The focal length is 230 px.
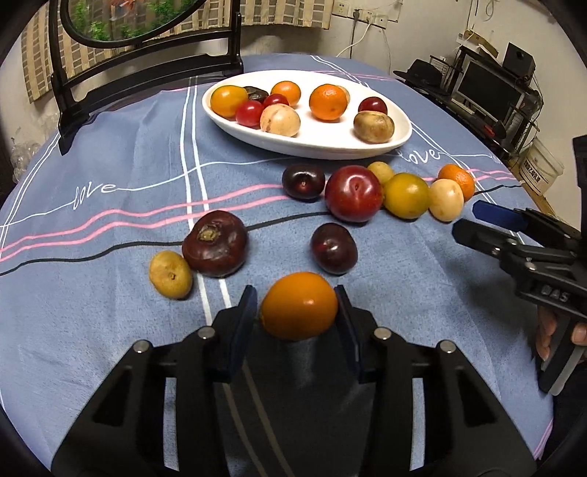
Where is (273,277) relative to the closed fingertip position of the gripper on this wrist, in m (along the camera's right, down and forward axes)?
(-0.012, -0.007, 0.006)

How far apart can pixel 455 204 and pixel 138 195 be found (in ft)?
0.91

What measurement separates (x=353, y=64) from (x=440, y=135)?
0.36m

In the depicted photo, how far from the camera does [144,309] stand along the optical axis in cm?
11.0

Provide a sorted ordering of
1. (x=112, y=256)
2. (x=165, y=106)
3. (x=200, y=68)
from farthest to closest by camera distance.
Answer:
(x=200, y=68) > (x=165, y=106) > (x=112, y=256)

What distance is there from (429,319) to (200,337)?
0.14 meters

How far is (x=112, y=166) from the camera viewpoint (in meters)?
0.18

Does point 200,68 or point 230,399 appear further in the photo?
point 200,68

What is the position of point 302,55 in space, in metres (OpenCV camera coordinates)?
(0.025, -0.468, 0.459)

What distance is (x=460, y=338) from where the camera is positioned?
112 millimetres

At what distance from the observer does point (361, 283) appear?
0.14m

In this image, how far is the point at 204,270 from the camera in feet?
0.40

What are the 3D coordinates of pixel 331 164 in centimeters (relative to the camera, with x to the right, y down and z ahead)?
(3.5, -6.3, 20.0)

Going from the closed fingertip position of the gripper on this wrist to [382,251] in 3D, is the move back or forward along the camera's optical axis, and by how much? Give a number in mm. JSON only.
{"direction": "forward", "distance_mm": 23}

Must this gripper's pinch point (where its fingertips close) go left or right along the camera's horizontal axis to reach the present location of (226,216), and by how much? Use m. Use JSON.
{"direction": "left", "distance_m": 0.041}

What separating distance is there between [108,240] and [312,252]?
0.15 metres

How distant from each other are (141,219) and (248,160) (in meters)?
0.11

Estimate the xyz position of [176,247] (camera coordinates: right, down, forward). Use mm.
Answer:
(-79, 10, 138)

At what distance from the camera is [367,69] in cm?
44.5

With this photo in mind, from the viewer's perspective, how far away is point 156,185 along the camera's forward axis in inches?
6.67

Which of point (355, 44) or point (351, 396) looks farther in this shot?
point (355, 44)

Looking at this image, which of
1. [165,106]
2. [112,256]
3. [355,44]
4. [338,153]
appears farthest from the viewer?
[355,44]

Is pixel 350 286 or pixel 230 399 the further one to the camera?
pixel 350 286

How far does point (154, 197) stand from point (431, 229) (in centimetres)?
23.8

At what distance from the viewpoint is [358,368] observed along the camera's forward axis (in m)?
0.07

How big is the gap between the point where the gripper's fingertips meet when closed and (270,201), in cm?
7.0

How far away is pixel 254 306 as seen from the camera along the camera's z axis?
0.351ft
